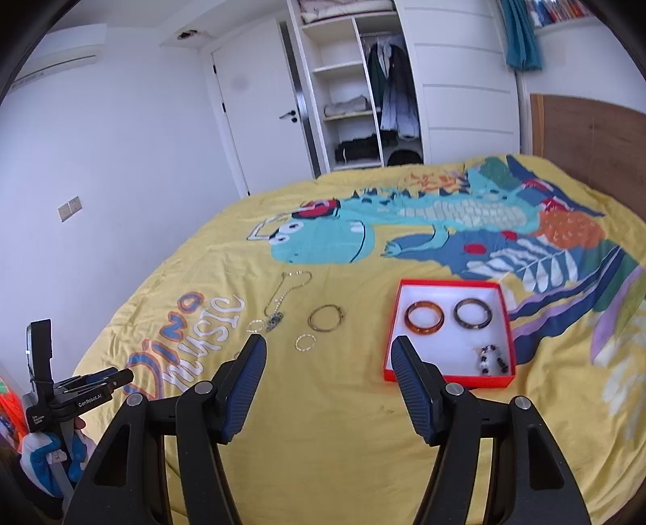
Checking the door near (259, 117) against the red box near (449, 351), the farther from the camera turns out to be the door.
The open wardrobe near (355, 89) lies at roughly 5.2 ft from the camera.
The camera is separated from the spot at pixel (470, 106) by 3.7 ft.
